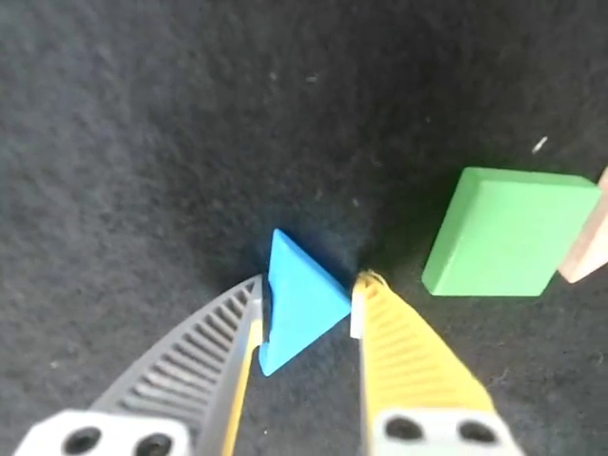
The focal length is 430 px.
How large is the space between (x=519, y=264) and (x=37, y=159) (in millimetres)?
118

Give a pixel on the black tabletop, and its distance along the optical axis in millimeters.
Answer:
[142,142], 86 millimeters

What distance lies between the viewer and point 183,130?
8.6 cm

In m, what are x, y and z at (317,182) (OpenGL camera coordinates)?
(0.005, 0.009, -0.098)

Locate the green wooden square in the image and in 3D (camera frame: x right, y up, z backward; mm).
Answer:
(509,234), at (54, -3, -109)

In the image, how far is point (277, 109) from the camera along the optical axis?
0.285 ft

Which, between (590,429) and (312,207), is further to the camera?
(590,429)

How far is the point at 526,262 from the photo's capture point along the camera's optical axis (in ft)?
0.383

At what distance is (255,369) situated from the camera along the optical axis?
0.427 ft

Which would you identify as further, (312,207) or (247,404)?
(247,404)

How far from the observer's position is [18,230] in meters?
0.093

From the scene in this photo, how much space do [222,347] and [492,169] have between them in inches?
2.97

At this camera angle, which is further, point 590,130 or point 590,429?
point 590,429

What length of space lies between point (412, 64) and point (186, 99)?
0.148ft

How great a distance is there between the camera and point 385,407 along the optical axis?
8.1cm

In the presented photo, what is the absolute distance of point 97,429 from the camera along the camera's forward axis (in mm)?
70

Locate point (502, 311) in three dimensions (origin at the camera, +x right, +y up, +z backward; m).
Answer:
(0.063, -0.027, -0.132)

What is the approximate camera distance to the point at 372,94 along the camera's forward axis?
0.089 metres

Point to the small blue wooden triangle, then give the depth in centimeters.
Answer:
(299, 309), 11.2 centimeters

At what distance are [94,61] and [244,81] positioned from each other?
1.05 inches
